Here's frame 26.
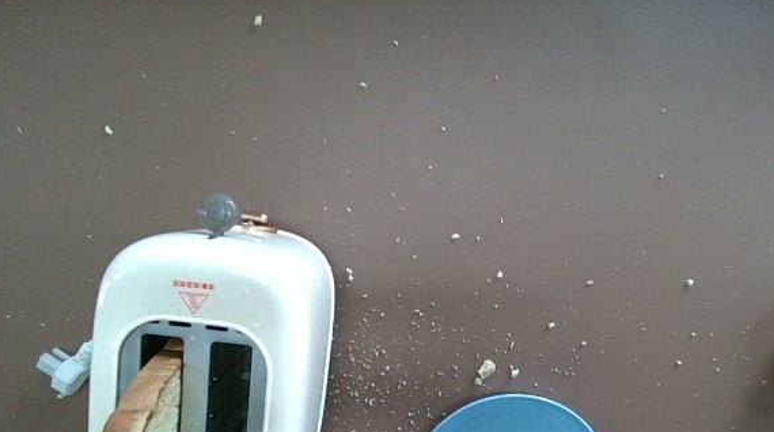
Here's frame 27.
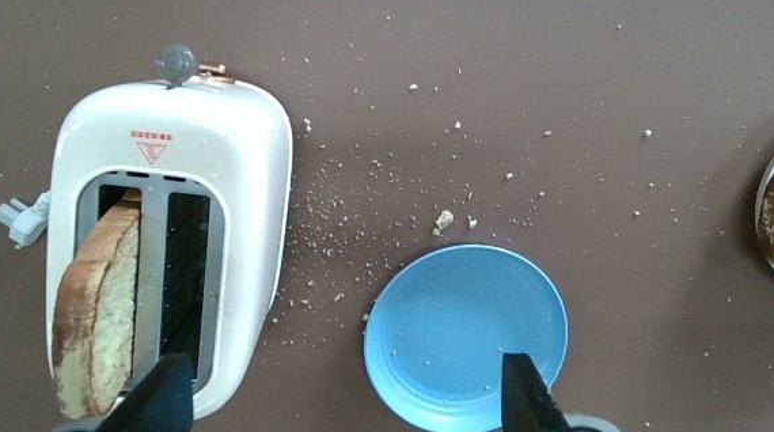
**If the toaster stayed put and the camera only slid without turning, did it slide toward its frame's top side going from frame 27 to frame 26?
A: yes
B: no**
A

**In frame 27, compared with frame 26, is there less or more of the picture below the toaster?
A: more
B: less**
A

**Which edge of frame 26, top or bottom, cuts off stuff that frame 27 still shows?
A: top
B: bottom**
B

